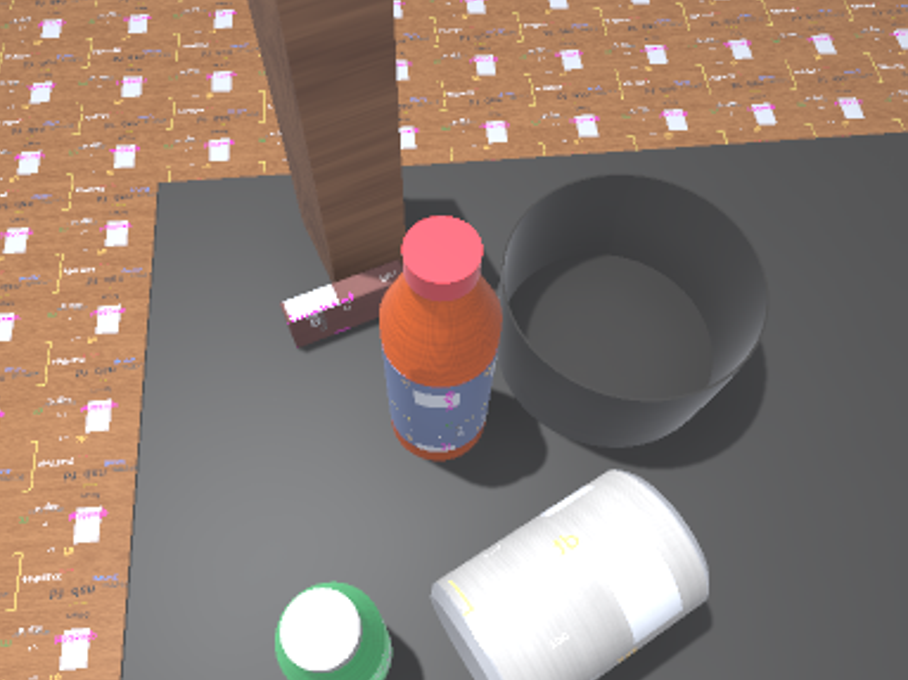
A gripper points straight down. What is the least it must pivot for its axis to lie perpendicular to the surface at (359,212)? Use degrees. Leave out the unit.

90

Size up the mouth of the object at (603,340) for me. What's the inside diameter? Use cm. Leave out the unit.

13.3

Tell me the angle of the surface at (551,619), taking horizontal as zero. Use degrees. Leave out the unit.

10

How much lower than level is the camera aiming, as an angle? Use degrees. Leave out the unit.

62

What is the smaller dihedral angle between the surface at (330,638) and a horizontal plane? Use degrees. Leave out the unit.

0

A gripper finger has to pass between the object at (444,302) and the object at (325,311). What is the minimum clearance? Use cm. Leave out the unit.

4.6

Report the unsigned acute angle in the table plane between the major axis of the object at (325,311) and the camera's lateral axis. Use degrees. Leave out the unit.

25

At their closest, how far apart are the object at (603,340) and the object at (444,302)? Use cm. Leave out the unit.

1.5

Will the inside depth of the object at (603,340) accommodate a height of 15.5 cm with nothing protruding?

No.

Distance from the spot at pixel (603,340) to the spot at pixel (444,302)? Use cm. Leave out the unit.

18.6

